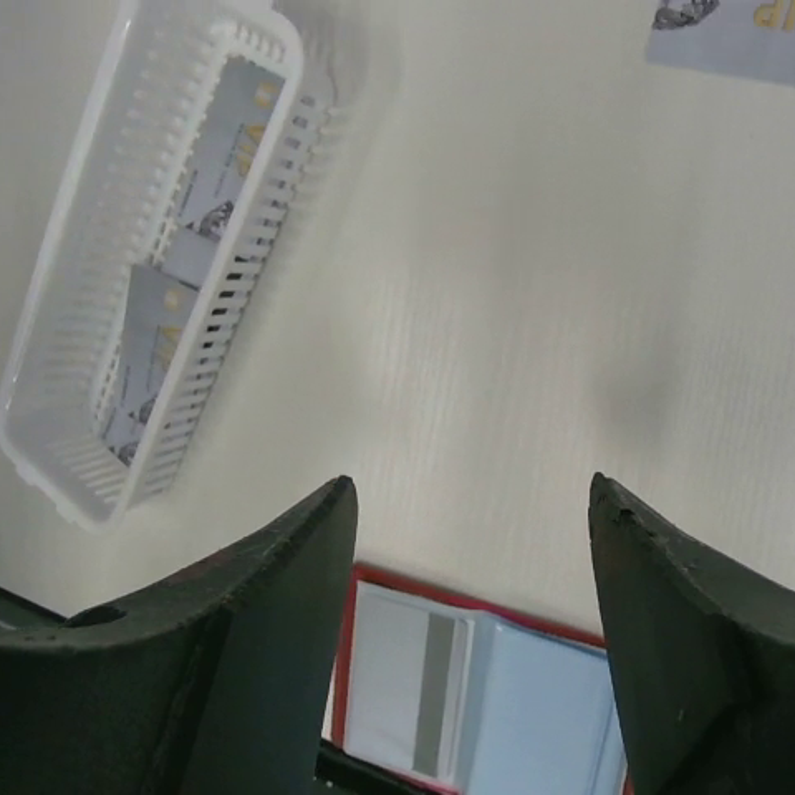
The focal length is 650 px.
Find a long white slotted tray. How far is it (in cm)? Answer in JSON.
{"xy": [169, 48], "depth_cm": 31.5}
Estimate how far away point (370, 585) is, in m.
0.317
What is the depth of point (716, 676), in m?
0.070
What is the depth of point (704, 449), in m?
0.257
